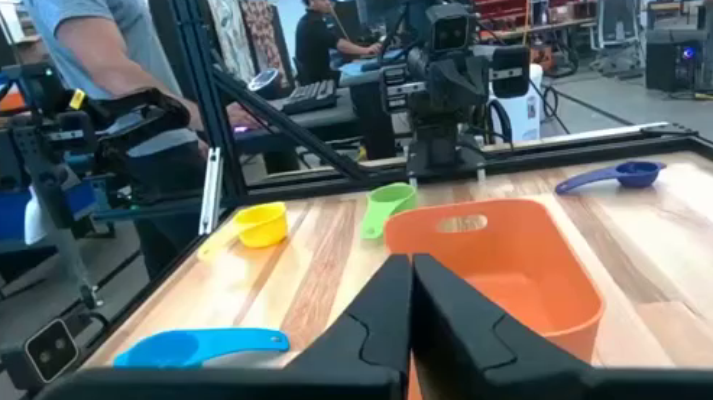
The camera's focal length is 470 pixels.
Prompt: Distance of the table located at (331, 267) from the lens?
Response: Approximately 54.8 cm

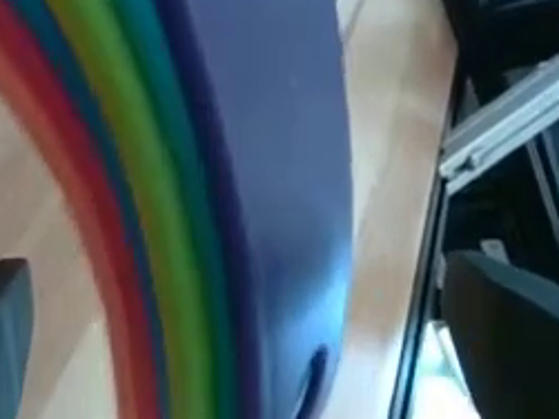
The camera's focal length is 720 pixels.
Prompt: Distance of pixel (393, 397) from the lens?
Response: Approximately 30.6 cm

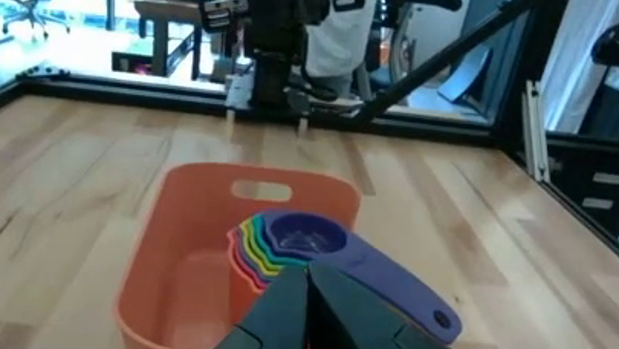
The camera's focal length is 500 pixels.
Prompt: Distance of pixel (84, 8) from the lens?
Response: Approximately 416.4 cm

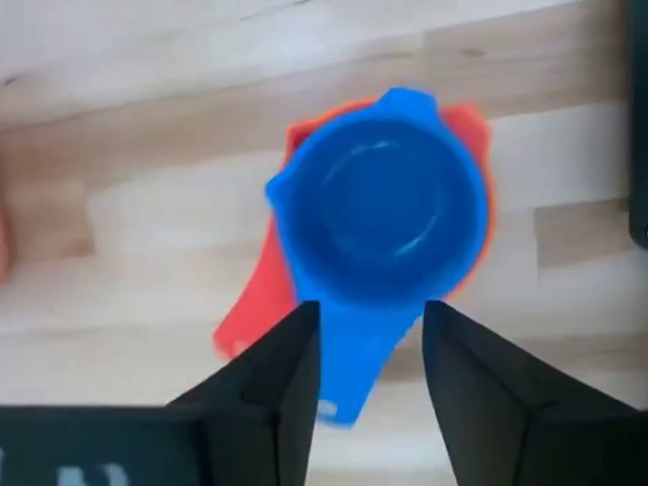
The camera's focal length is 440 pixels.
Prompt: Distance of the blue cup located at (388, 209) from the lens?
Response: Approximately 16.8 cm

